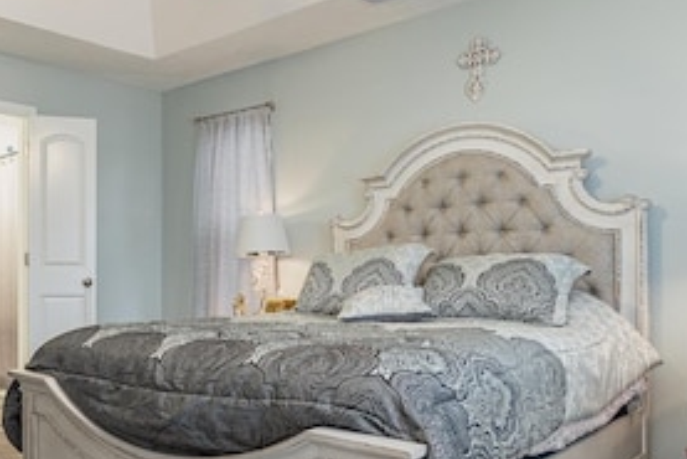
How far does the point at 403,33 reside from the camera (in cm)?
436

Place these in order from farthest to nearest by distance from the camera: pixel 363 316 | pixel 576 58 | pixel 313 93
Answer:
pixel 313 93 > pixel 576 58 > pixel 363 316

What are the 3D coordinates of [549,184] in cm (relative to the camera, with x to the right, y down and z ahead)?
(93, -20, 377)

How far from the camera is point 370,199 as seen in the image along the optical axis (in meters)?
4.32

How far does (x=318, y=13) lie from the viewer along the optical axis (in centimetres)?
411

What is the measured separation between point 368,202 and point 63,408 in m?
2.38

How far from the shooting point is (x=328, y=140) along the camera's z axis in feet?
15.2

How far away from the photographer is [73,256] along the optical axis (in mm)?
4638

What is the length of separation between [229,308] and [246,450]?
313cm

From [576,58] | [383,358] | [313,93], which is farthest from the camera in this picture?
[313,93]

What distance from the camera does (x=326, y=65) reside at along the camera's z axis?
4678 millimetres

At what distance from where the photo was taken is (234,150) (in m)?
5.04

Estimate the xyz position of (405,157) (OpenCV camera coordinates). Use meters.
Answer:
(0.30, -0.39, 4.19)

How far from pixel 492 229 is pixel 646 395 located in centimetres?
100

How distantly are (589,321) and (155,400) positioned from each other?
6.09 ft

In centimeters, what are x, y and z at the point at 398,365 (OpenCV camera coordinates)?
(12, 34, 184)

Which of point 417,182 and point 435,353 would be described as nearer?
point 435,353

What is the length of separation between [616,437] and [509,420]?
1.28 metres

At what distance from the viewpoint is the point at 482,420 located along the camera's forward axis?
6.31 feet

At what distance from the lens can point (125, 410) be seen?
2.17 m

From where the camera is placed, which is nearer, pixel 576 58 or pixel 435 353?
pixel 435 353

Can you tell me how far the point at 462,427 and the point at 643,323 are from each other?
6.58 ft

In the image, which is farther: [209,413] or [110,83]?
[110,83]
